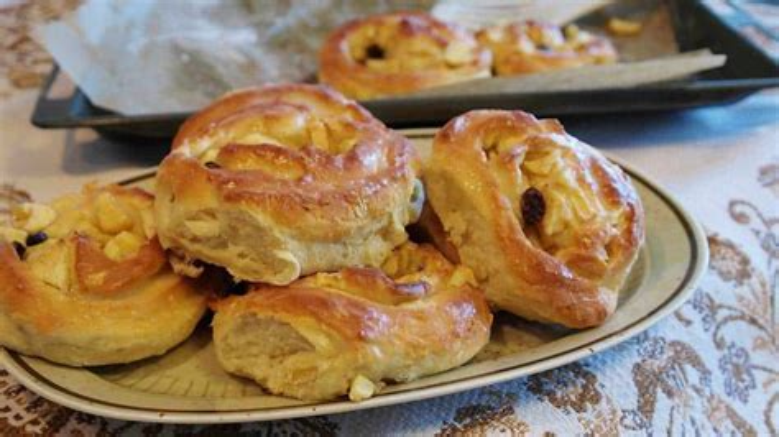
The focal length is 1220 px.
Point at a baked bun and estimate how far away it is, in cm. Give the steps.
Position in the image: (355, 326)
Opposite edges: (217, 349), (487, 306)
Span in the image = √((487 − 217)² + (349 − 306)²) = 273 px
Actual span ≈ 9.5 cm
Distance from the camera = focal length × actual span / span in the image = 1220 × 9.5 / 273 = 42.5 cm
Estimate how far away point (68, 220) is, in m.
0.477
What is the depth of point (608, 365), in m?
0.472
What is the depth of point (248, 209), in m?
0.425
